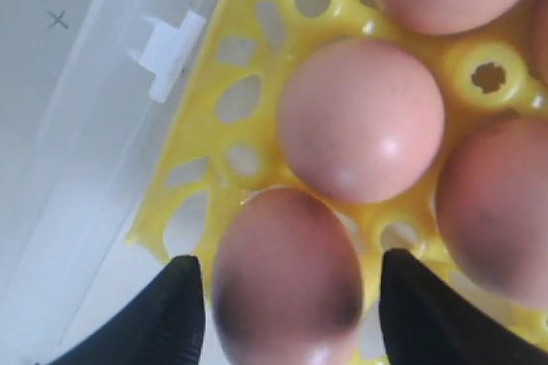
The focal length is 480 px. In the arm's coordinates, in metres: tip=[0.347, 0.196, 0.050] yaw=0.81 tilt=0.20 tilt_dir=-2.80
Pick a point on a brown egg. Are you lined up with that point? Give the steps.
Brown egg: at (287, 296)
Where the gripper would land: (290, 290)
Error right in the image ≈ 0.000 m
Error up in the image ≈ 0.006 m
Image right, in the arm's axes = (cos(yaw), sin(yaw)) = (cos(0.81), sin(0.81)) = (0.689, 0.724)
Image up, in the arm's axes = (-sin(yaw), cos(yaw)) = (-0.724, 0.689)
Move = error right · image right + error up · image up = 0.000 · (0.689, 0.724) + 0.006 · (-0.724, 0.689) = (-0.004, 0.004) m
New position = tip + move = (0.347, 0.196) + (-0.004, 0.004) = (0.343, 0.200) m
Distance to move = √((-0.004)² + 0.004²) = 0.006 m
Lined up (within 0.02 m)? 0.006 < 0.02, so yes
